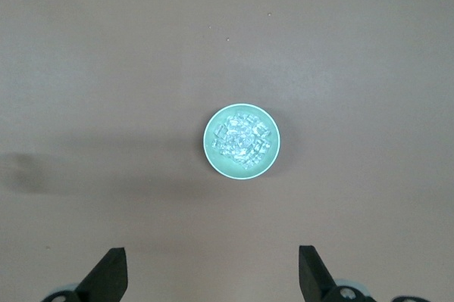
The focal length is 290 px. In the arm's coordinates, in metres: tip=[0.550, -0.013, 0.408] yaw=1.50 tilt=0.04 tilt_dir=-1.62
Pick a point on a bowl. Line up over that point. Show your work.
Bowl: pixel (223, 164)
Where the gripper would land: (232, 152)
Error right in the image ~ -0.017 m
Error up in the image ~ -0.022 m
Image right, in the arm's axes = (cos(yaw), sin(yaw)) = (cos(1.50), sin(1.50)) = (0.071, 0.997)
Image up, in the arm's axes = (-sin(yaw), cos(yaw)) = (-0.997, 0.071)
Move = error right * image right + error up * image up = -0.017 * (0.071, 0.997) + (-0.022) * (-0.997, 0.071) = (0.021, -0.019) m
New position = tip + move = (0.550, -0.013) + (0.021, -0.019) = (0.571, -0.032) m
Length of the move = sqrt(0.021**2 + (-0.019)**2) = 0.028 m
Lined up before the move (within 0.02 m)? 0.028 >= 0.02, so no
